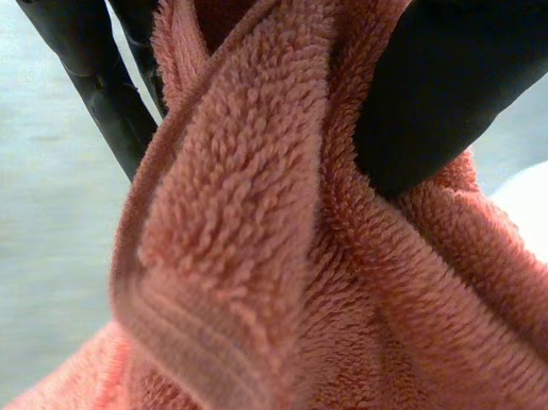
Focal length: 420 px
The distance from the camera to the spot at pixel 67,120 is 0.574 m.
The distance from the camera to the spot at pixel 94,163 is 0.578 m.
The distance from the camera to the spot at pixel 48,69 is 0.575 m.
The distance from the camera to the spot at pixel 21,48 is 0.567 m.
The distance from the camera to the spot at pixel 101,283 is 0.557 m.
